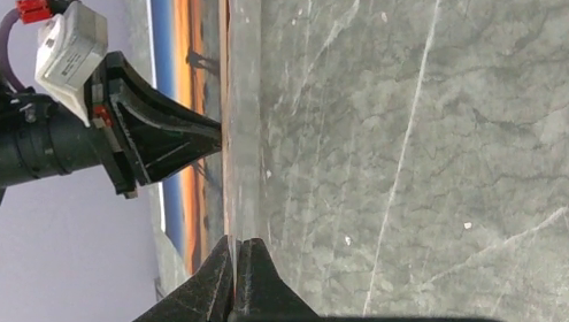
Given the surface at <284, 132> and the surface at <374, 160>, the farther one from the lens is the surface at <284, 132>.
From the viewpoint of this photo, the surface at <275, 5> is 0.354 m away.
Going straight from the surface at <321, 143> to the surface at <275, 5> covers 0.107 m.
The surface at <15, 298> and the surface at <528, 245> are 0.832 m apart.
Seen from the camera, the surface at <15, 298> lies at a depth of 0.795 m.
